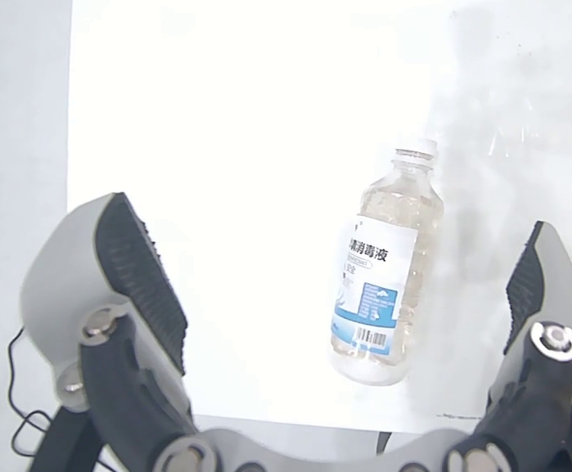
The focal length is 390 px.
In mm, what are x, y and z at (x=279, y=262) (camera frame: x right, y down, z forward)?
(-5, 23, 352)

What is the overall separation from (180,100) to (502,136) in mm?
284

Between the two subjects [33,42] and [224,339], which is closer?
[224,339]

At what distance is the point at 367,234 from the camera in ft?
0.885

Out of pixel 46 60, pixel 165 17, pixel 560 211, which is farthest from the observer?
pixel 46 60

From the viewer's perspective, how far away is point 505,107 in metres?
0.296

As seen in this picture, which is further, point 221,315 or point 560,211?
point 221,315

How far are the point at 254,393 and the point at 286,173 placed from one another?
0.201 m

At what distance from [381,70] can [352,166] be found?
0.086 meters

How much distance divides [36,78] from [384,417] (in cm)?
119.7

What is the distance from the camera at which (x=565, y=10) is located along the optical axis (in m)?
0.277

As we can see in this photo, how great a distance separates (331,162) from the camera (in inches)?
13.14

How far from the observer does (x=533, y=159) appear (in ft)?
0.967

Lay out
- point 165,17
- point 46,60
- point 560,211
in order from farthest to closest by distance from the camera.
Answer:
point 46,60
point 165,17
point 560,211

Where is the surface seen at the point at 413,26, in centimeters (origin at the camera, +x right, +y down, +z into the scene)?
(10.7, -17.7, 30.7)

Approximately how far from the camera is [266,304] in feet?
1.176

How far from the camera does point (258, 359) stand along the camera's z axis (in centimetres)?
36.5

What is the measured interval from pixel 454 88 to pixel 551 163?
0.333 feet

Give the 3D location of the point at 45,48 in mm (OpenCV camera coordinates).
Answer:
(-643, -499, 1061)

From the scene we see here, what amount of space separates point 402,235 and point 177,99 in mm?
238

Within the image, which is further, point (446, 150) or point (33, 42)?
point (33, 42)

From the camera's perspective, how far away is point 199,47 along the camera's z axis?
350mm

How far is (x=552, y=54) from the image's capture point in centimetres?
28.3
